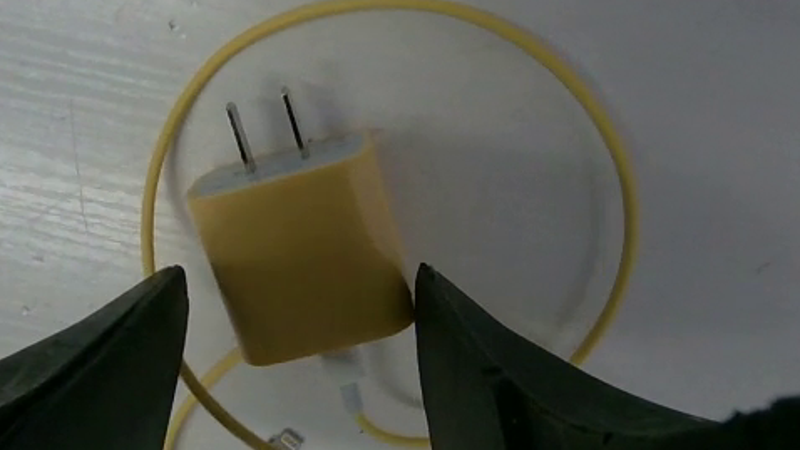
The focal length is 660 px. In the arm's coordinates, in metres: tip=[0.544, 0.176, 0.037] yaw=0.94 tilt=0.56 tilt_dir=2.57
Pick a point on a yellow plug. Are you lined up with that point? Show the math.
Yellow plug: pixel (295, 226)
Spot straight below the gripper: (297, 280)
Gap right in the picture ≈ 0.000 m
Gap up in the picture ≈ 0.015 m
Picture right, in the arm's axes = (cos(yaw), sin(yaw)) = (cos(0.94), sin(0.94)) = (0.590, 0.808)
Picture up, in the arm's axes = (-sin(yaw), cos(yaw)) = (-0.808, 0.590)
Move = gap right × picture right + gap up × picture up = 0.000 × (0.590, 0.808) + 0.015 × (-0.808, 0.590) = (-0.012, 0.009) m
Target = tip + move = (0.544, 0.176) + (-0.012, 0.009) = (0.532, 0.185) m
Distance to move = √((-0.012)² + 0.009²) = 0.015 m
Lined up (within 0.02 m)? 0.015 < 0.02, so yes
